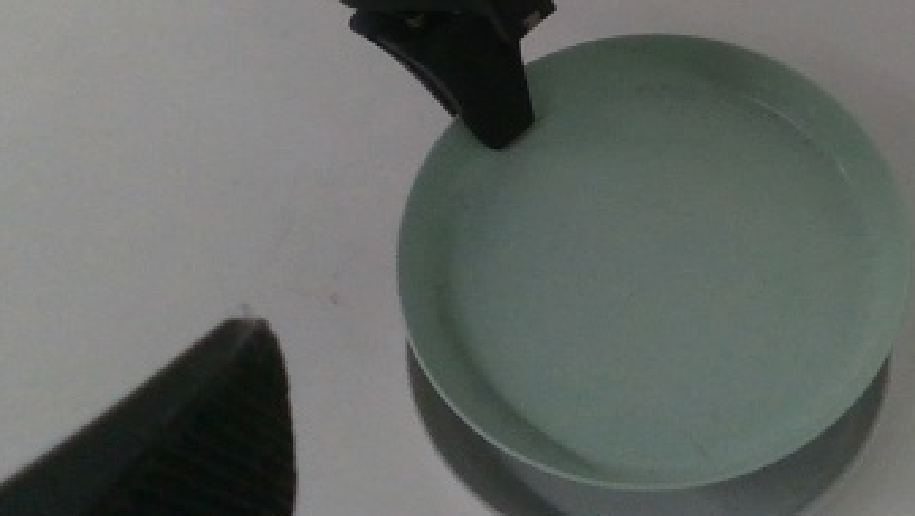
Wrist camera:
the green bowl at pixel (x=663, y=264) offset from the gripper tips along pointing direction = 12 inches
